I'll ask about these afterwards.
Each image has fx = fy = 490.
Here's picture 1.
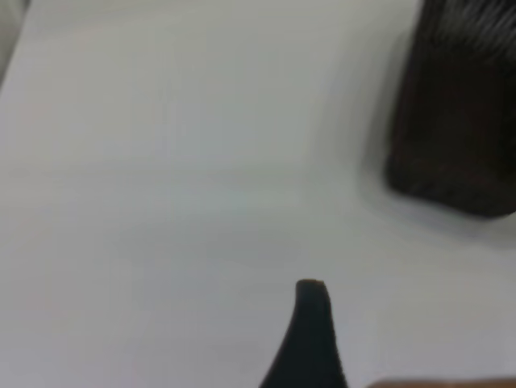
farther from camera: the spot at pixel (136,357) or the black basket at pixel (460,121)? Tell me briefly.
Farther: the black basket at pixel (460,121)
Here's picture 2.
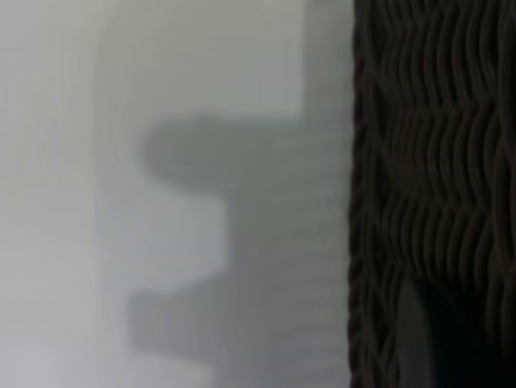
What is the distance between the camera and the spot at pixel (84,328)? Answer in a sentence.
I'd estimate 9 inches.
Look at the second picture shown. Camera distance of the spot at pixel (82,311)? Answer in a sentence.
That's 9 inches.
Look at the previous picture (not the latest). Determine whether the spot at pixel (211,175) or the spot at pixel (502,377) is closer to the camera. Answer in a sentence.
That's the spot at pixel (502,377).
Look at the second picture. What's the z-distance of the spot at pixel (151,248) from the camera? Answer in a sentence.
It's 9 inches away.
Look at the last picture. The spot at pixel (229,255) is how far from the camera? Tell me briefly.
9 inches, roughly.
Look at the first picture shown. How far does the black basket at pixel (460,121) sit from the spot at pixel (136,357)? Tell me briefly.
Approximately 18 inches.
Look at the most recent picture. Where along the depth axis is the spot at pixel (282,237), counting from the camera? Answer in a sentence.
I'd say 9 inches.
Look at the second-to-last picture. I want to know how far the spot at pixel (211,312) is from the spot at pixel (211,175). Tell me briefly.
Around 6 inches, point to point.
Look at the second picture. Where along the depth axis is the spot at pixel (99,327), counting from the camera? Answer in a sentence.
It's roughly 9 inches from the lens.
